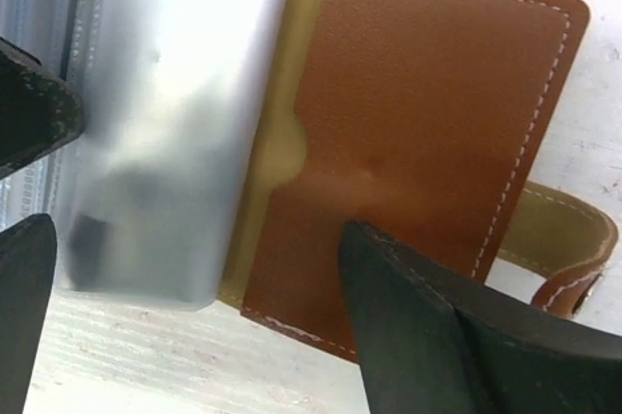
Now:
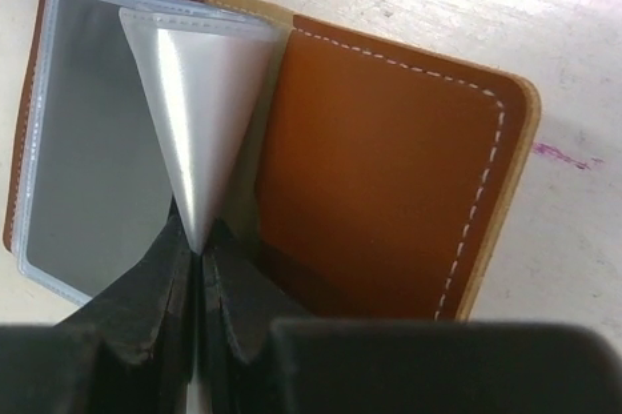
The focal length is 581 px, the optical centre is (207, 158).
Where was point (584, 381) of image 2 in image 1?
on the gripper
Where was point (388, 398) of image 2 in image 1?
on the gripper
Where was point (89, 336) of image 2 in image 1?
on the gripper
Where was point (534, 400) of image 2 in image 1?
on the gripper
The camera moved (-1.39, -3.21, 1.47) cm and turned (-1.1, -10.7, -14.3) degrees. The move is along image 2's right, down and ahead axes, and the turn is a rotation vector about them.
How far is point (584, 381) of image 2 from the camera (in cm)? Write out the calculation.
Same point in image 1: it moves with the camera, so can't triangulate
Estimated depth ~ 3.2 cm
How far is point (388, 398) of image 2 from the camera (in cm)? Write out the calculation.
Same point in image 1: it moves with the camera, so can't triangulate
Estimated depth ~ 3.1 cm
